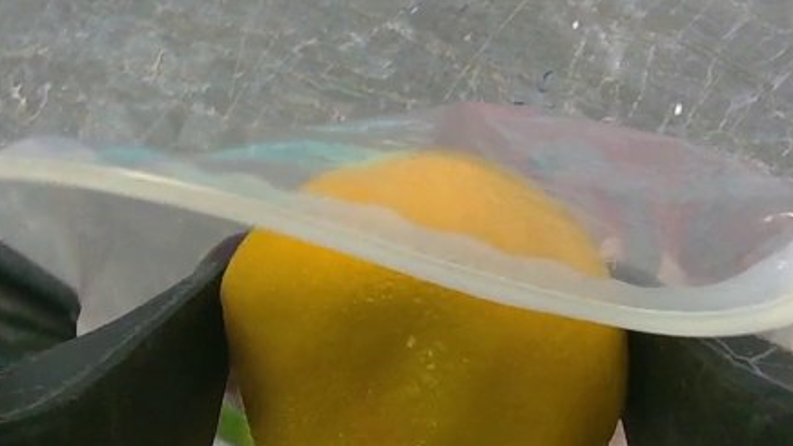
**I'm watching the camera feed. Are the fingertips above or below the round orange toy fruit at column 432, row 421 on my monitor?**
Above

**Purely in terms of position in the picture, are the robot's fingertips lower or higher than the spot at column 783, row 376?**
Higher

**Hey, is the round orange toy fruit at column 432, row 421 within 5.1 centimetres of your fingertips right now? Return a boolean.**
True

